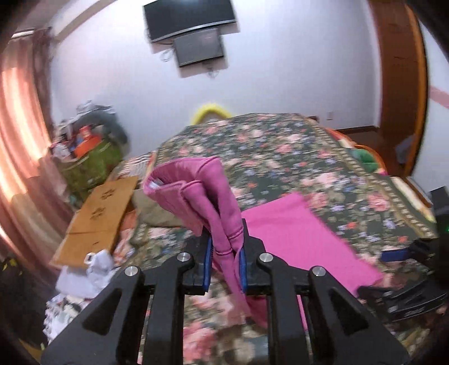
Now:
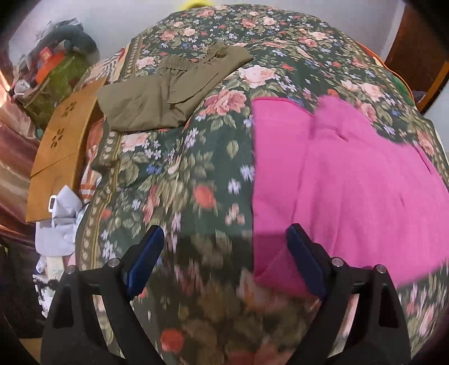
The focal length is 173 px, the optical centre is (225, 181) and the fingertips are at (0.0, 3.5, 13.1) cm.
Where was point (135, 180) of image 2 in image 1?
[157, 256]
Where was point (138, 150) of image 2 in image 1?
[160, 238]
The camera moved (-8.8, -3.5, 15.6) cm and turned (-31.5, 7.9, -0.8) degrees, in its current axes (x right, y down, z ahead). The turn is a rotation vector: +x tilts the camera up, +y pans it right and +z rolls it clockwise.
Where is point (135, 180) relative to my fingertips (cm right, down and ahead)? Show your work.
Match in image 1: (157, 256)
Lens distortion: too large to triangulate
Depth ≈ 25.5 cm
Right of the camera ≈ -14.7 cm
Down from the camera ≈ -0.1 cm
Offset = (right, down, depth) - fingertips = (-14.7, -0.1, 25.5) - (0.0, 3.5, 13.1) = (-14.7, -3.6, 12.4) cm
Between the fingers? no
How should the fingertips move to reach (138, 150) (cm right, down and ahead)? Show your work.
Match in image 1: (160, 238)
Lens distortion: too large to triangulate
Depth ≈ 26.0 cm
Right of the camera ≈ -14.6 cm
Down from the camera ≈ -5.1 cm
Offset = (right, down, depth) - fingertips = (-14.6, -5.1, 26.0) - (0.0, 3.5, 13.1) = (-14.6, -8.6, 12.9) cm
Between the fingers? no
